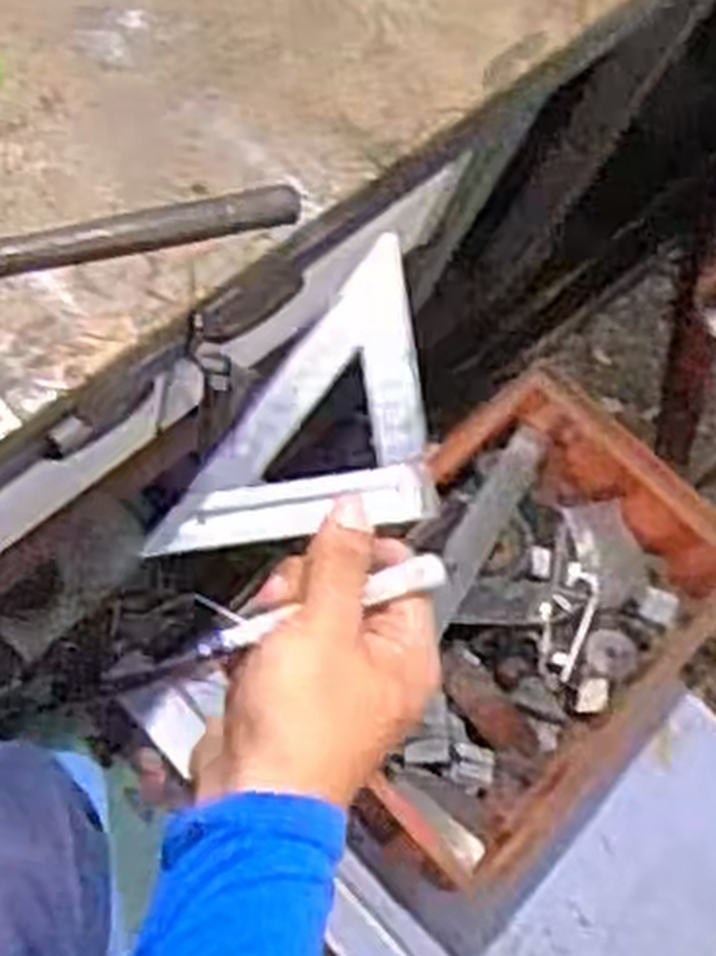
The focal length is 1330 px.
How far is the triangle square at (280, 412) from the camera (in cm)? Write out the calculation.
Endpoints: (382, 234), (382, 527)
True size ≈ 12.8 cm
Apparent size = 527 - 234 = 293 px
Distance from the camera = focal length × true size / apparent size = 1330 × 12.8 / 293 = 58.1 cm
